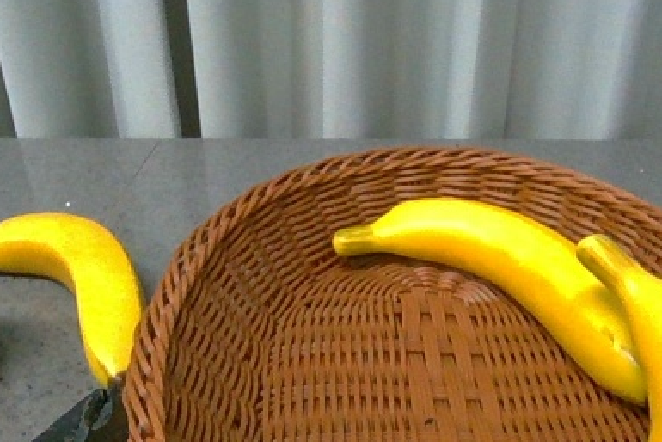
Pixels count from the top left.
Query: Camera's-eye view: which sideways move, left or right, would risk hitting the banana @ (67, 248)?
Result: left
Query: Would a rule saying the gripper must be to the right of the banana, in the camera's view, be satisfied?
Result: yes
